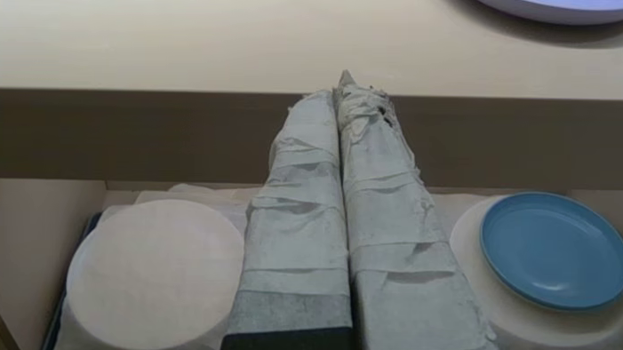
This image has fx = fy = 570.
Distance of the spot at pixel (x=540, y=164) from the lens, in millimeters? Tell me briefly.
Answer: The distance between the lens and the spot at pixel (x=540, y=164) is 435mm.
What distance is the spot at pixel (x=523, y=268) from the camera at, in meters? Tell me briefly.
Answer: The spot at pixel (x=523, y=268) appears at a camera distance of 0.782m.
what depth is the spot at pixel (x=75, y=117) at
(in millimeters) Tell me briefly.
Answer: The range from the camera to the spot at pixel (x=75, y=117) is 395mm.
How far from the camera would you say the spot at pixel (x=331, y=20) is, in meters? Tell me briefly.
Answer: In this image, the depth of the spot at pixel (x=331, y=20) is roughly 0.452m.
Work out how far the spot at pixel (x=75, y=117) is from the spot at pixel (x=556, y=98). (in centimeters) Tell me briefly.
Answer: The 3D distance between the spot at pixel (x=75, y=117) and the spot at pixel (x=556, y=98) comes to 33.4cm.
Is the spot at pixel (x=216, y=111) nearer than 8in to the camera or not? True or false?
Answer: false
